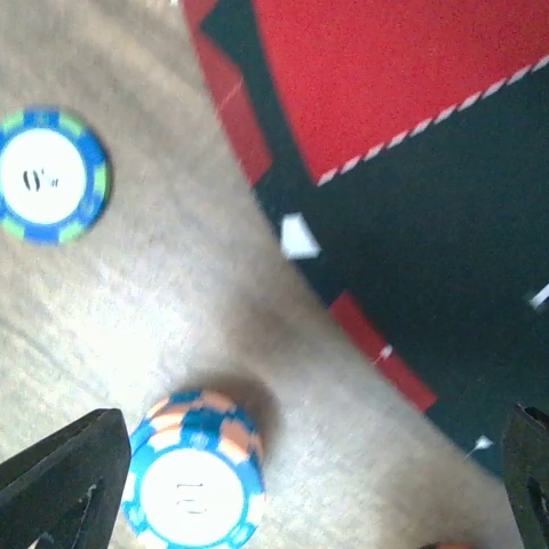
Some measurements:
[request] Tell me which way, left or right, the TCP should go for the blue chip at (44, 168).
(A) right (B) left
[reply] B
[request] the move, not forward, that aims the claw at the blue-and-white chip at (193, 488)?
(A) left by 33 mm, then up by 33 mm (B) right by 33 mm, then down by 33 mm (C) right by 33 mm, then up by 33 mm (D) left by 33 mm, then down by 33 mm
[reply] D
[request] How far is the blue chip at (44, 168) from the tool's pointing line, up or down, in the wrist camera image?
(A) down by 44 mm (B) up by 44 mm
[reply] B
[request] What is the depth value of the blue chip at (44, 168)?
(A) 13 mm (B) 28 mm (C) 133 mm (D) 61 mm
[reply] C
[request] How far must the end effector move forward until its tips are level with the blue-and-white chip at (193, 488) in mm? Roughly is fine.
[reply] 13 mm.
